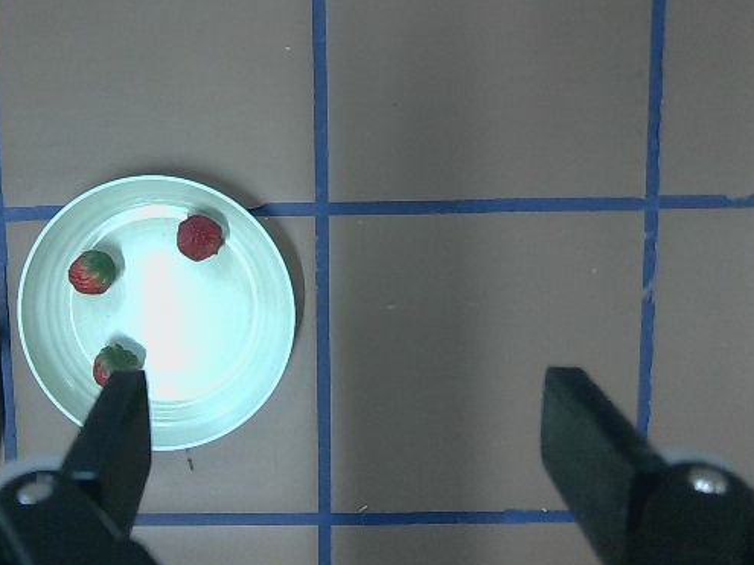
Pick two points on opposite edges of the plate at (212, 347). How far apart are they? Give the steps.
True size ≈ 19.9 cm
Opposite edges: (25, 265), (290, 355)
Apparent size = √((290 − 25)² + (355 − 265)²) = 280 px
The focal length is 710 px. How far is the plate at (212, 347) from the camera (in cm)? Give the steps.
Distance from the camera = focal length × true size ÷ apparent size = 710 × 19.9 ÷ 280 = 50.5 cm
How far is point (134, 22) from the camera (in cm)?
50.8
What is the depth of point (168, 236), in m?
0.518
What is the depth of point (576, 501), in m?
0.128
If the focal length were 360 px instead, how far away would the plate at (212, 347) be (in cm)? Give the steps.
Distance from the camera = focal length × true size ÷ apparent size = 360 × 19.9 ÷ 280 = 25.6 cm
